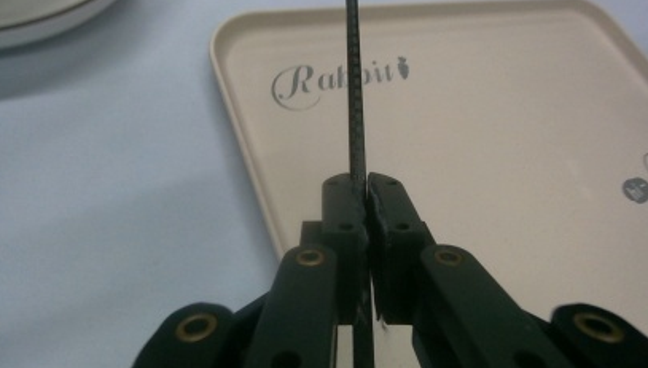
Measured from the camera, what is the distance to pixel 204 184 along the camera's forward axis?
0.555 feet

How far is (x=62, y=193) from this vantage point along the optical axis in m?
0.15

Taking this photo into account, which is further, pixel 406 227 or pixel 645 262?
pixel 645 262

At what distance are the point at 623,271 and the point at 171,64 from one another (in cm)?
30.1

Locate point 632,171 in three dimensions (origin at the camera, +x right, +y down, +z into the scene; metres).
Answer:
(0.233, -0.010, 0.257)

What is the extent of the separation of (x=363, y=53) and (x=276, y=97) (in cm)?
7.4

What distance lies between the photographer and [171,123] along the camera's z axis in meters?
0.18

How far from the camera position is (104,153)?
0.534 feet

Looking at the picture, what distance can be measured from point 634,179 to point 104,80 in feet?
1.17

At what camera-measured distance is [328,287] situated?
61 millimetres

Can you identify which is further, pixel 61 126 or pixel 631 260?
pixel 631 260

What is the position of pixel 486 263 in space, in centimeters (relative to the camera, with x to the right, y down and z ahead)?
(9.0, 4.4, 19.1)

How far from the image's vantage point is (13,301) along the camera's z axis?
0.13m

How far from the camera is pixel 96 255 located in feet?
0.47

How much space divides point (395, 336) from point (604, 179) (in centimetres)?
20.3

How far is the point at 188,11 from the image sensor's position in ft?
0.69

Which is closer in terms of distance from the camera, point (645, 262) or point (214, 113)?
point (214, 113)
